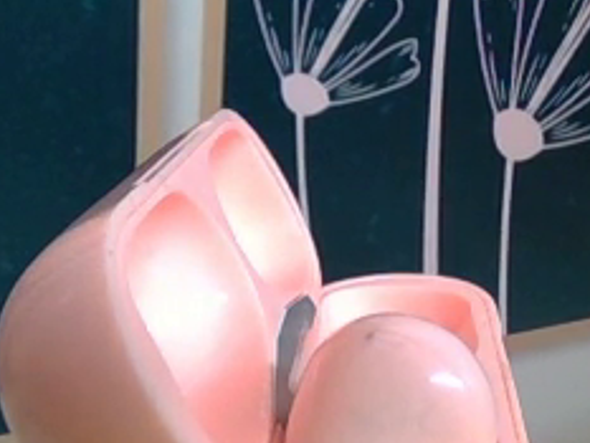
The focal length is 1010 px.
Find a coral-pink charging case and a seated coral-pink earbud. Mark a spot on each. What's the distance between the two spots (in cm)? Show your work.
Coral-pink charging case: pixel (140, 388), depth: about 6.6 cm
Seated coral-pink earbud: pixel (393, 421), depth: about 6.9 cm
Difference in the image plane: about 1.7 cm
Depth difference = 6.9 - 6.6 = 0.3 cm
Total distance = sqrt(difference in the image plane^2 + depth difference^2) = sqrt(1.7^2 + 0.3^2) = 1.7 cm
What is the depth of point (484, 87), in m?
0.588
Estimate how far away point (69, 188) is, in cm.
47.5
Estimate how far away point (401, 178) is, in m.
0.573
